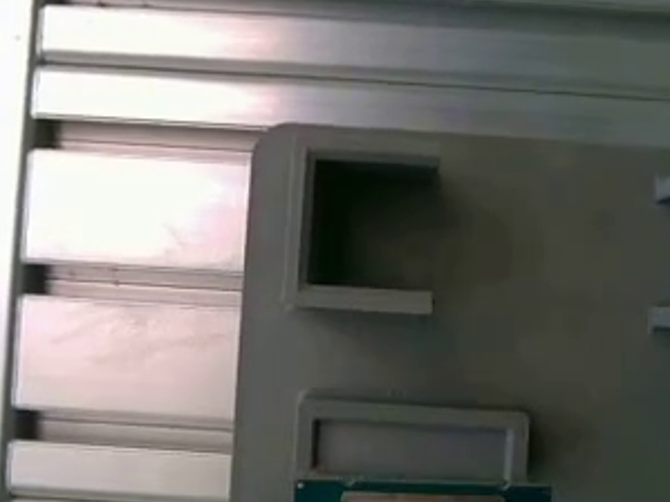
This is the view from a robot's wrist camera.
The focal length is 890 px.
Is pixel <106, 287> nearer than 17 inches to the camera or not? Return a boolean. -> True
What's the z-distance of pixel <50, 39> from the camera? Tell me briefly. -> The distance from the camera to pixel <50, 39> is 9.8 inches.
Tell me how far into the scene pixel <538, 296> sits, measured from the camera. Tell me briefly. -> Pixel <538, 296> appears at a camera distance of 9.2 inches.
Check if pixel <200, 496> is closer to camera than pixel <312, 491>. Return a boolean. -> False
